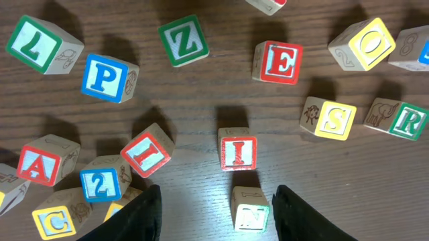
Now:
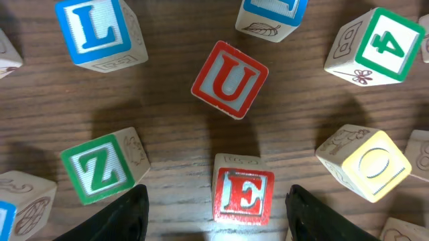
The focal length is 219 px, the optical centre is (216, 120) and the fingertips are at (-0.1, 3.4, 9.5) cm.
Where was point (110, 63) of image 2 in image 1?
out of view
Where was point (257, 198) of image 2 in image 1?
[289, 65]
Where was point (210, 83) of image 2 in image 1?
out of view
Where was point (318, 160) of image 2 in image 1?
[329, 52]
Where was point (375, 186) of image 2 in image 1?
[369, 59]
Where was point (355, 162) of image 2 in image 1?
[358, 41]
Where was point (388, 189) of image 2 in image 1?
[378, 61]
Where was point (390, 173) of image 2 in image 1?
[381, 50]
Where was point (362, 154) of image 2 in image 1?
[363, 35]
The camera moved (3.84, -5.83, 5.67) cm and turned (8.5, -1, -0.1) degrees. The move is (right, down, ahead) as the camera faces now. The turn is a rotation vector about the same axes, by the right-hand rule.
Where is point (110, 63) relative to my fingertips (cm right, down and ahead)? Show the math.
Match in image 1: out of view, so can't triangulate
Depth ≈ 11.7 cm
Right of the camera = (x − centre x) × depth / focal length = (110 − 216) × 11.7 / 219 = -5.7 cm
Down from the camera = (y − centre y) × depth / focal length = (63 − 120) × 11.7 / 219 = -3.0 cm
From the fingertips = (right, down, depth) − fingertips = (-5.7, -3.0, 11.7) − (-0.1, 3.4, 9.5) = (-5.6, -6.4, 2.2) cm
Between the fingers? no
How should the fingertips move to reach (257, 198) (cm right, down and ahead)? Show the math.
Match in image 1: (289, 65)
Lens distortion: small
Without the rotation = (289, 65) rotated by (-8.5, 1, 0.1) degrees = (291, 98)
Parallax in y = 98 − 198 = -100 px
Pixels from centre = 98 − 120 = -22 px
Depth = (focal length × move down − pixels from centre × move ahead) / parallax = (219 × (-5.83) − (-22) × 5.67) / (-100) = (-1276.77 − (-124.74)) / (-100) = -1152.03 / (-100) = 11.5 cm
Right of the camera = (x − centre x) × depth / focal length = (257 − 216) × 11.5 / 219 = 2.2 cm
Down from the camera = (y − centre y) × depth / focal length = (198 − 120) × 11.5 / 219 = 4.1 cm
From the fingertips = (right, down, depth) − fingertips = (2.2, 4.1, 11.5) − (-0.1, 3.4, 9.5) = (2.3, 0.7, 2.0) cm
Between the fingers? no
